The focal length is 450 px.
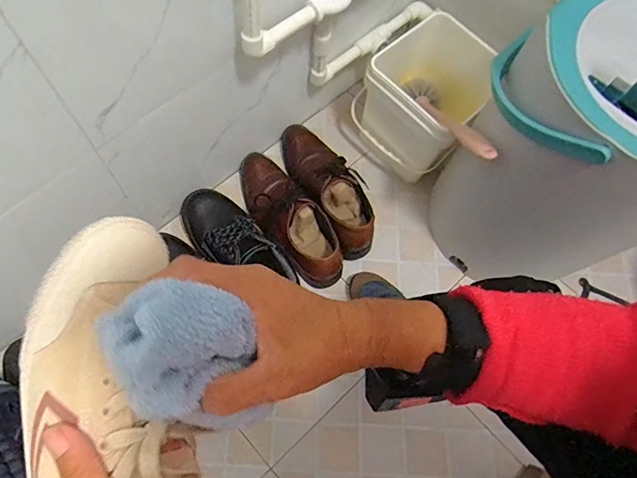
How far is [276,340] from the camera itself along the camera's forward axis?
24.0 cm

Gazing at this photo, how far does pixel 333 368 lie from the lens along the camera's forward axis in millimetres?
256

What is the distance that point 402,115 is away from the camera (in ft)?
2.50

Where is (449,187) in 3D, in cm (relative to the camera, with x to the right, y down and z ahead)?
(21.7, -8.6, 77.9)

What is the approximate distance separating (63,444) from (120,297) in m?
0.09

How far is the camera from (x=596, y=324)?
0.959 ft

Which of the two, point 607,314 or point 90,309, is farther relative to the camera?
point 607,314

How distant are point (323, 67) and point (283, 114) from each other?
141mm

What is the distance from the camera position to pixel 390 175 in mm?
908

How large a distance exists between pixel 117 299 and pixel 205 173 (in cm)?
60.1

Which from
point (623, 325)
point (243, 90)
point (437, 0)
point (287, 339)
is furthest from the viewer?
point (437, 0)

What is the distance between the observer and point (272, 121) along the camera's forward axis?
0.89 meters

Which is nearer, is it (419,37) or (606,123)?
(606,123)

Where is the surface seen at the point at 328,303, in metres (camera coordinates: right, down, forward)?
(0.005, 0.039, 0.271)

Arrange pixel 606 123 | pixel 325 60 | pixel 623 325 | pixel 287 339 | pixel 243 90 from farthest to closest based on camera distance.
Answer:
pixel 325 60 > pixel 243 90 > pixel 606 123 > pixel 623 325 > pixel 287 339

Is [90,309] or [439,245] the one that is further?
[439,245]

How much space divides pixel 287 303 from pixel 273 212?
54.0 cm

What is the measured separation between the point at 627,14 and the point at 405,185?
1.416 ft

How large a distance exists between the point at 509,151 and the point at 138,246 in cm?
50.0

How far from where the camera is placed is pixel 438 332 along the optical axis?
0.27m

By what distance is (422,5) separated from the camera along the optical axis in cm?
90.7

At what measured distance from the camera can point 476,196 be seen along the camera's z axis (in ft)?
2.38

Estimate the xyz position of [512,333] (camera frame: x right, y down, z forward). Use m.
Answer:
(0.113, 0.056, 0.273)
